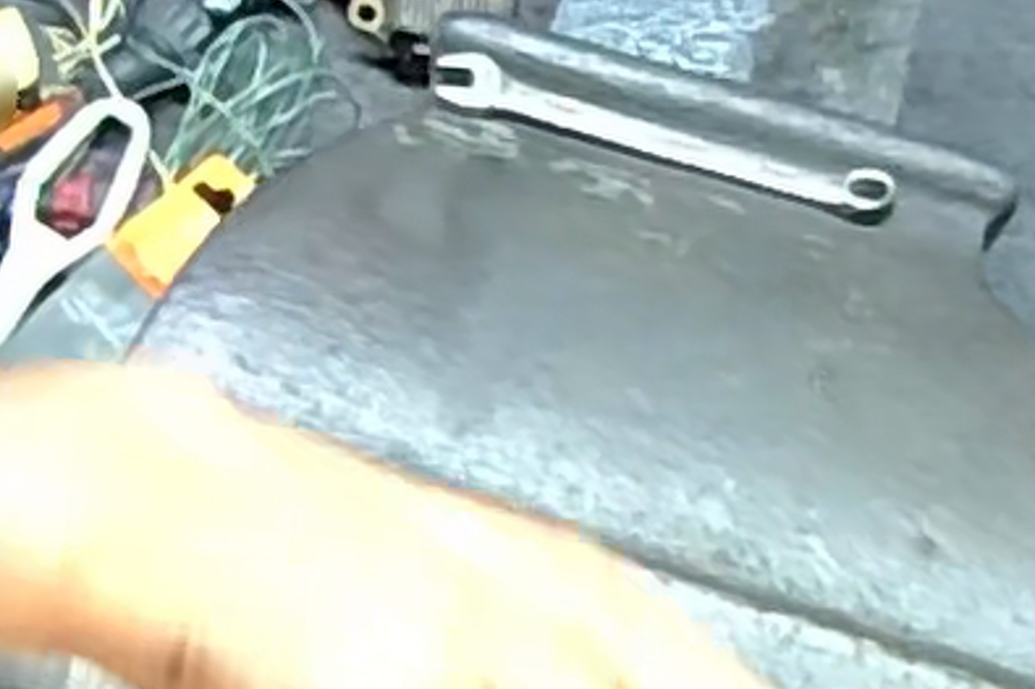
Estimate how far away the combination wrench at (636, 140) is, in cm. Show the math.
Edges: (430, 71), (896, 201)
Real span across the line of sight: about 11.8 cm
Apparent span = sqrt((896 - 430)^2 + (201 - 71)^2) = 484 px
Focal length: about 1660 px
Distance from the camera = focal length * real span / apparent span = 1660 * 11.8 / 484 = 40.5 cm
